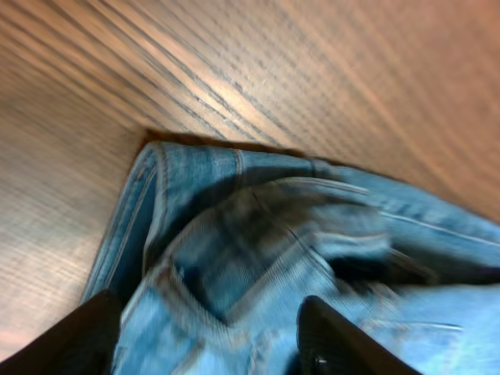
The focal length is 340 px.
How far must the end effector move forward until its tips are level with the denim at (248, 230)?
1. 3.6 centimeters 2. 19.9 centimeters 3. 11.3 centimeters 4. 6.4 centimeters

4. 6.4 centimeters

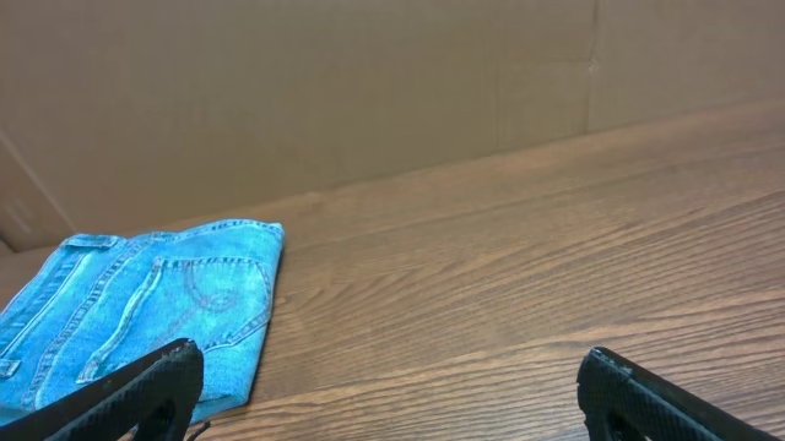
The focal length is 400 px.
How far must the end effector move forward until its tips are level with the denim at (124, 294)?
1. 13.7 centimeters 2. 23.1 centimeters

2. 23.1 centimeters

